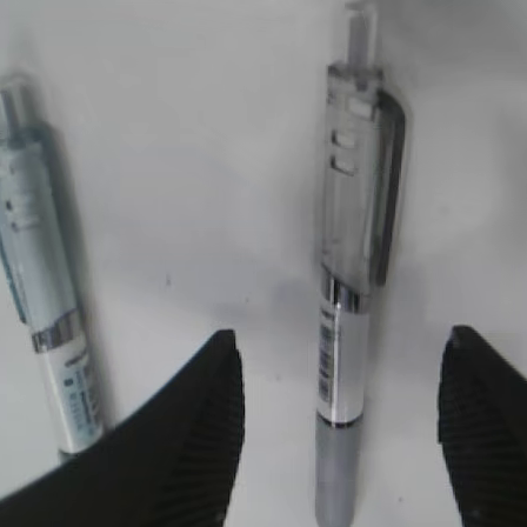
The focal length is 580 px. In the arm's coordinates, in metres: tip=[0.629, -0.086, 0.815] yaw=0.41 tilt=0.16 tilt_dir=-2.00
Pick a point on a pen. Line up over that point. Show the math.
Pen: at (352, 318)
Where the gripper would land: (342, 313)
Offset right in the picture ≈ 0.002 m
Offset up in the picture ≈ -0.001 m
Picture right, in the arm's axes = (cos(yaw), sin(yaw)) = (cos(0.41), sin(0.41)) = (0.917, 0.399)
Picture up, in the arm's axes = (-sin(yaw), cos(yaw)) = (-0.399, 0.917)
Move = offset right × picture right + offset up × picture up = 0.002 × (0.917, 0.399) + (-0.001) × (-0.399, 0.917) = (0.002, 0.000) m
New position = tip + move = (0.629, -0.086) + (0.002, 0.000) = (0.631, -0.086) m
Length of the move = √(0.002² + 0.000²) = 0.002 m
Lined up already (within 0.02 m)? 0.002 < 0.02, so yes
